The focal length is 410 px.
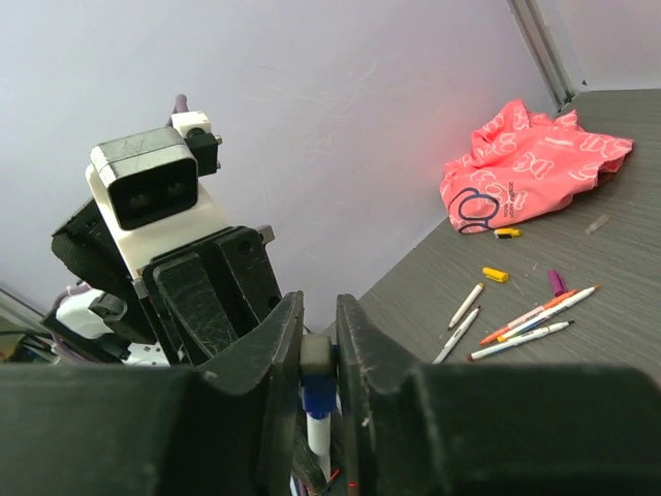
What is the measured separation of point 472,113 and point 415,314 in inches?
16.86

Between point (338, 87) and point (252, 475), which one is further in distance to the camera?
point (338, 87)

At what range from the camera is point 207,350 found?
189mm

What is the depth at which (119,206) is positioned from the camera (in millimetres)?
189

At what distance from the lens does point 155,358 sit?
518 mm

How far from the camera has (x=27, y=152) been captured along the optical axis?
0.607m

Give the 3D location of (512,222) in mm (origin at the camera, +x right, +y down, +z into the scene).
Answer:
(300, -48, 645)

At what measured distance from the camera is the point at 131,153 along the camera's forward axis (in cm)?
18.2

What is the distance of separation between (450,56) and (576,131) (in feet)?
0.874

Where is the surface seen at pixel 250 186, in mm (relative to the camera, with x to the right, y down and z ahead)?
(-133, -118, 725)

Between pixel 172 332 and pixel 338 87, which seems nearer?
pixel 172 332

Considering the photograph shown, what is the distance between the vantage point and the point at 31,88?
0.582 metres

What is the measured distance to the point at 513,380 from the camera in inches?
1.32

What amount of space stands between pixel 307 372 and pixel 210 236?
12.6 centimetres

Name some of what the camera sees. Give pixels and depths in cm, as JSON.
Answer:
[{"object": "pink bag", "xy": [532, 171], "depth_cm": 62.5}]

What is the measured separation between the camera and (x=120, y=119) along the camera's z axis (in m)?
0.629

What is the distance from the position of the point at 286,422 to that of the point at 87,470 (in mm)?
59

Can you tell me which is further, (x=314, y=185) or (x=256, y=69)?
(x=314, y=185)
